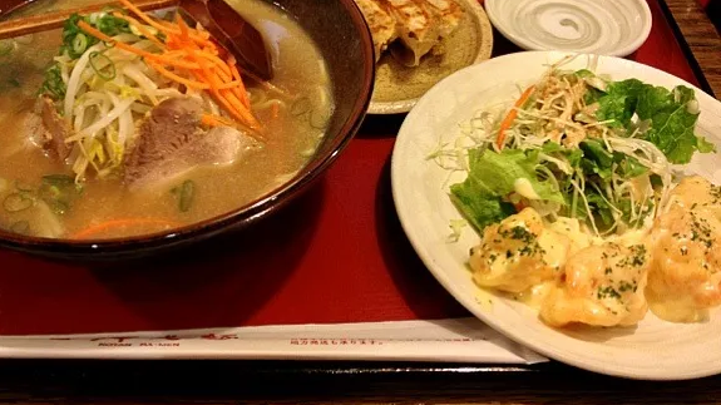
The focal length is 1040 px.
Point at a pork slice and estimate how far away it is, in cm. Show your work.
Pixel: (177, 143)
Edges: (124, 161), (237, 131)
Size in the image = √((237 - 124)² + (161 - 131)²) = 117 px
Real size ≈ 5.0 cm
Distance from the camera = focal length · real size / size in the image = 1040 · 5.0 / 117 = 44.4 cm
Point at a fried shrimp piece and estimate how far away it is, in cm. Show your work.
Pixel: (599, 287)
Edges: (541, 317), (648, 262)
Size in the image = √((648 - 541)² + (317 - 262)²) = 120 px
Real size ≈ 4.9 cm
Distance from the camera = focal length · real size / size in the image = 1040 · 4.9 / 120 = 42.5 cm
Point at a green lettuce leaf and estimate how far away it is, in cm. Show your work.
Pixel: (655, 115)
Edges: (607, 89), (714, 148)
Size in the image = √((714 - 607)² + (148 - 89)²) = 122 px
Real size ≈ 5.9 cm
Distance from the camera = focal length · real size / size in the image = 1040 · 5.9 / 122 = 50.3 cm
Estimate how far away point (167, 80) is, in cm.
45.4
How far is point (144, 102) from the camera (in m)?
0.448
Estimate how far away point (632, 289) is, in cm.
41.8
